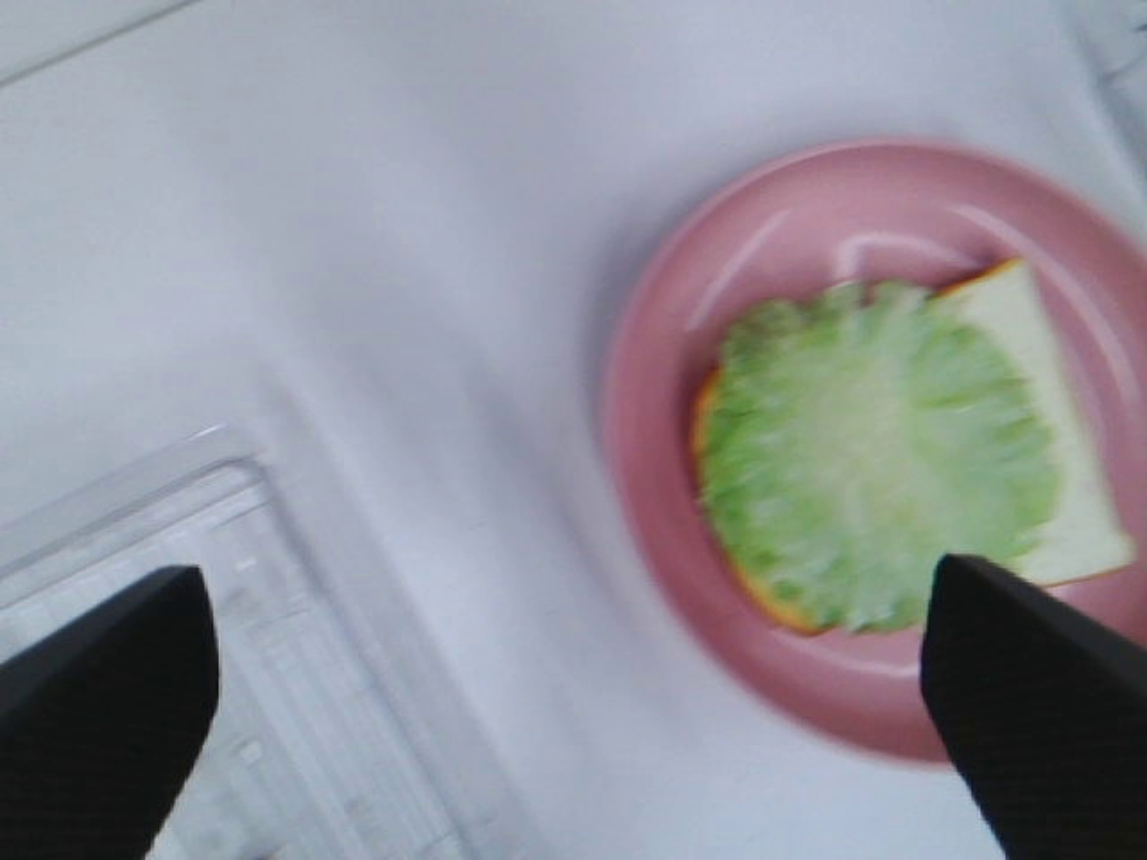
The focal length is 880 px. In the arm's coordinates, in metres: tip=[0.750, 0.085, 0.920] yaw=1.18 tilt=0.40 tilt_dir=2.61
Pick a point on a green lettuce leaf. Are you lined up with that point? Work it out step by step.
Green lettuce leaf: pixel (879, 443)
Spot straight below the gripper: (525, 499)
Gap right in the image ≈ 0.114 m
Gap up in the image ≈ 0.022 m
Image right, in the arm's axes = (cos(yaw), sin(yaw)) = (cos(1.18), sin(1.18)) = (0.381, 0.925)
Image up, in the arm's axes = (-sin(yaw), cos(yaw)) = (-0.925, 0.381)
Move = gap right × image right + gap up × image up = 0.114 × (0.381, 0.925) + 0.022 × (-0.925, 0.381) = (0.023, 0.114) m
New position = tip + move = (0.750, 0.085) + (0.023, 0.114) = (0.773, 0.199) m
Length of the move = √(0.023² + 0.114²) = 0.116 m
Lined up (within 0.02 m)? 0.116 ≥ 0.02, so no
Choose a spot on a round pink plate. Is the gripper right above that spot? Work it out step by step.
Round pink plate: pixel (929, 214)
Spot straight below the gripper: (525, 499)
Gap right in the image ≈ 0.139 m
Gap up in the image ≈ 0.103 m
Image right, in the arm's axes = (cos(yaw), sin(yaw)) = (cos(1.18), sin(1.18)) = (0.381, 0.925)
Image up, in the arm's axes = (-sin(yaw), cos(yaw)) = (-0.925, 0.381)
Move = gap right × image right + gap up × image up = 0.139 × (0.381, 0.925) + 0.103 × (-0.925, 0.381) = (-0.042, 0.168) m
New position = tip + move = (0.750, 0.085) + (-0.042, 0.168) = (0.708, 0.253) m
Length of the move = √((-0.042)² + 0.168²) = 0.173 m
Lined up (within 0.02 m)? 0.173 ≥ 0.02, so no
